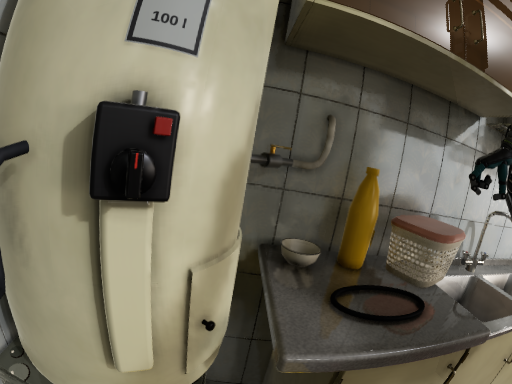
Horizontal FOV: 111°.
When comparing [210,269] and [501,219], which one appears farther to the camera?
[501,219]

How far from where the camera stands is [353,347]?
38.9 cm

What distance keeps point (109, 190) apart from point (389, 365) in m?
0.53

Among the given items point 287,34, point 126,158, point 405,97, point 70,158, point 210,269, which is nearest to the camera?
point 126,158

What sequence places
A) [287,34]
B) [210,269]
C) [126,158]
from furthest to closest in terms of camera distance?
[287,34] → [210,269] → [126,158]

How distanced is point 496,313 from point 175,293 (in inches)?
43.91

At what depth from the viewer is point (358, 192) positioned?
28.35 inches

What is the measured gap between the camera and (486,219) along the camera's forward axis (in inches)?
32.21

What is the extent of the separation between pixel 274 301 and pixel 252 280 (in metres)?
0.36

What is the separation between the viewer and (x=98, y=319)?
0.28m

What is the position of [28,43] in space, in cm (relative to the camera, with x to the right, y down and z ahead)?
(-27.0, -17.7, 19.7)

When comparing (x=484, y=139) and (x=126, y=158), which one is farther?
(x=484, y=139)

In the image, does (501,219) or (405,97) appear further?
(501,219)

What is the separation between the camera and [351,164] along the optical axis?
0.81 m

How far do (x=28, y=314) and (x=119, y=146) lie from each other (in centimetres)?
32.3

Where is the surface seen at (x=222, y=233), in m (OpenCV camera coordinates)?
(-0.051, 0.064, 0.401)

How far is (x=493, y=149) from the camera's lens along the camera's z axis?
32.88 inches

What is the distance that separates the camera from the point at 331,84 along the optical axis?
0.76m

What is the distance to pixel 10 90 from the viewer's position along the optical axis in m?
0.21

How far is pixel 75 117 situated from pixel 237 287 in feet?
2.54

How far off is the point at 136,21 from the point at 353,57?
0.68m

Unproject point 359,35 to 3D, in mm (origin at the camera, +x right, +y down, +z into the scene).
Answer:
(256, -387, 543)

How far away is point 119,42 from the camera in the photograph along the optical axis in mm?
223
